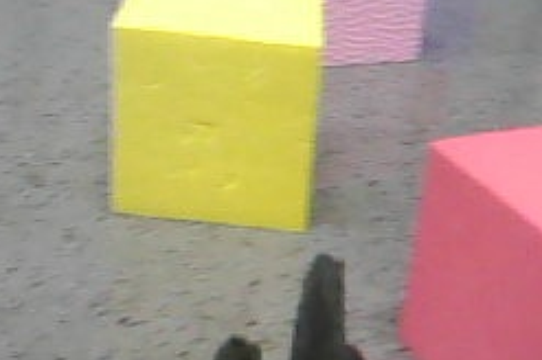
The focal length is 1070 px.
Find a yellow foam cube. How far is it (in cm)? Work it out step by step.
Location: (218, 53)
Endpoints: (113, 88), (316, 107)
Apparent size = √((316 − 113)² + (107 − 88)²) = 204 px
Physical size ≈ 5.9 cm
Depth = focal length × physical size ÷ apparent size = 1070 × 5.9 ÷ 204 = 30.9 cm
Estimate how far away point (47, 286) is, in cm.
29.0
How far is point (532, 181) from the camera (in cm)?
24.4
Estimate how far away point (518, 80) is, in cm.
47.1
